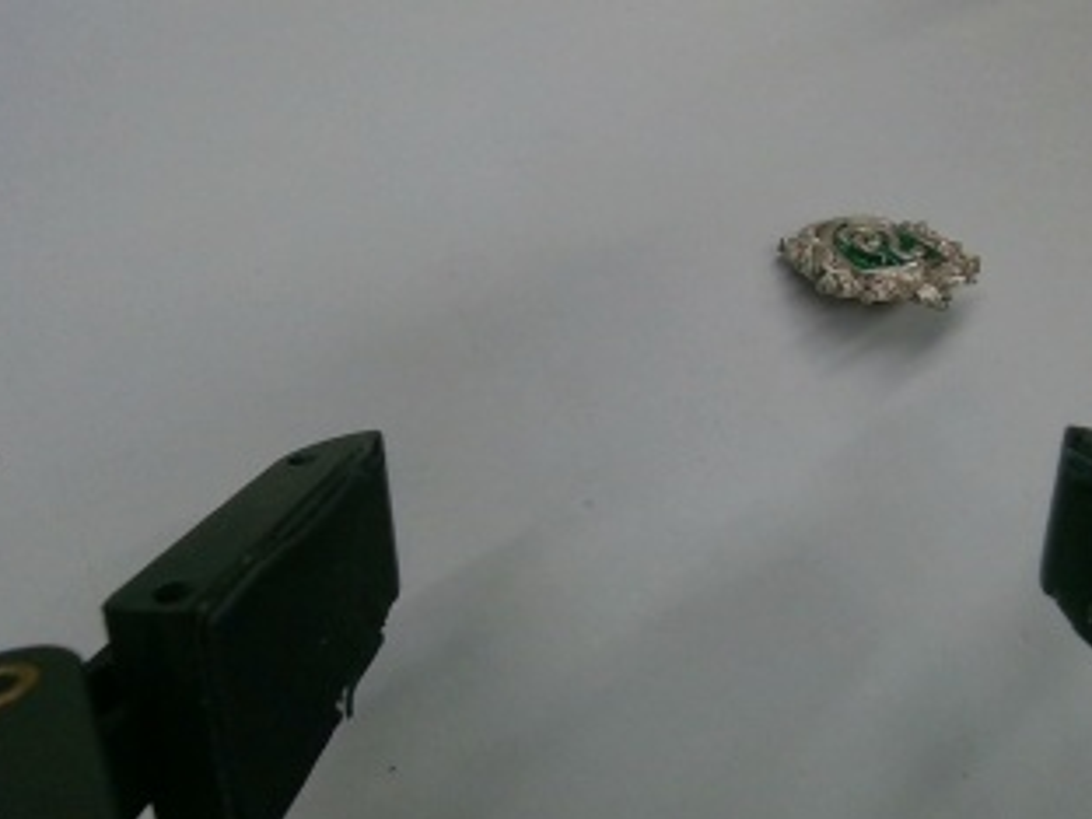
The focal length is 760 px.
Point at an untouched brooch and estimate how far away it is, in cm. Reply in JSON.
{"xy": [873, 260], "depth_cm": 14.6}
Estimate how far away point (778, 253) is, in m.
0.159
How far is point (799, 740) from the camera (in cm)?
10.8
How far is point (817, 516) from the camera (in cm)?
12.7
